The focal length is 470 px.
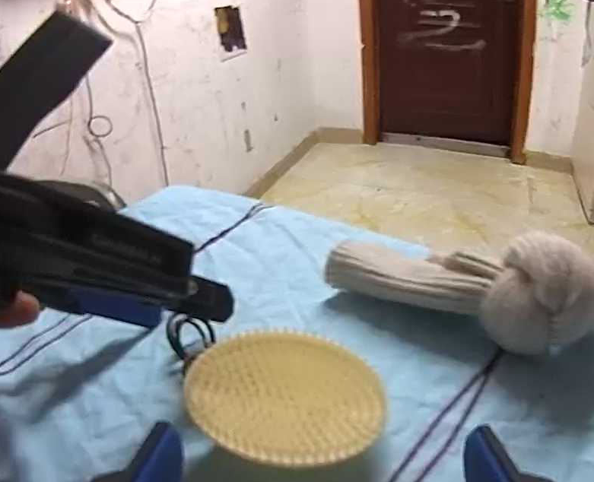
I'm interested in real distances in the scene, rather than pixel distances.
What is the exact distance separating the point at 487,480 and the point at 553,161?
2576 mm

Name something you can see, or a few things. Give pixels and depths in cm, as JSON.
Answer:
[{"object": "pale yellow bristled disc", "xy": [286, 398], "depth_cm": 16.9}]

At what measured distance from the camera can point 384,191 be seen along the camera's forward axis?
2.08 m

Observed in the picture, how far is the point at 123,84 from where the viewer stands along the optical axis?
1.23 metres

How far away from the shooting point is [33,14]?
0.89 metres

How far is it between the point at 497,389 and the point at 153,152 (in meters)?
1.38

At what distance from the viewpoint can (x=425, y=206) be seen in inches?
76.38

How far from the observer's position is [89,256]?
0.428 ft

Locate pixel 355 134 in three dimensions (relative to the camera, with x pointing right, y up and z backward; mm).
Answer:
(329, 621, -2646)

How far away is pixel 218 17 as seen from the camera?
5.295ft

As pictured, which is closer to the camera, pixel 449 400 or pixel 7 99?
pixel 7 99

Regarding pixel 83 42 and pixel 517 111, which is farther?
pixel 517 111

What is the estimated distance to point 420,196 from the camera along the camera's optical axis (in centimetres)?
201.7

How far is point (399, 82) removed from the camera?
2.43 metres

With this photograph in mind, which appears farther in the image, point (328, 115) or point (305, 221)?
point (328, 115)

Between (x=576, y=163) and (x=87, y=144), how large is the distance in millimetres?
2166

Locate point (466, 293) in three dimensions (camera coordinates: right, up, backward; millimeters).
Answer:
(79, -23, -208)

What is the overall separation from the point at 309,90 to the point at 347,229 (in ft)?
7.85
